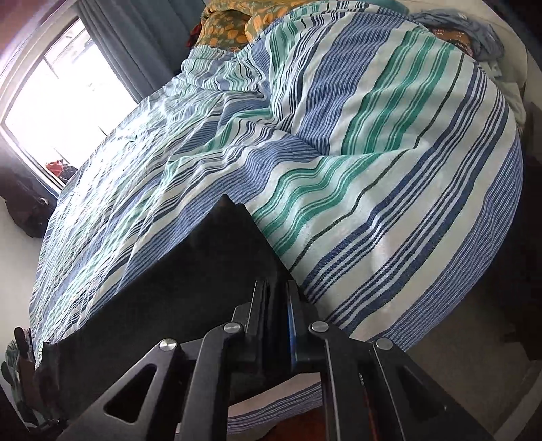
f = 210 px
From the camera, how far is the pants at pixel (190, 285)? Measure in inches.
6.0 inches
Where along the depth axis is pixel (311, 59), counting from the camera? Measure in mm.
165 millimeters
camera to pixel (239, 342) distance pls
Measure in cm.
7.2 centimeters
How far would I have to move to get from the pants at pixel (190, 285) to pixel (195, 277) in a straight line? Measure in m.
0.008 meters
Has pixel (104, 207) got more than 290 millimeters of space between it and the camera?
yes
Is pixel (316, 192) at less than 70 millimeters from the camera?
no
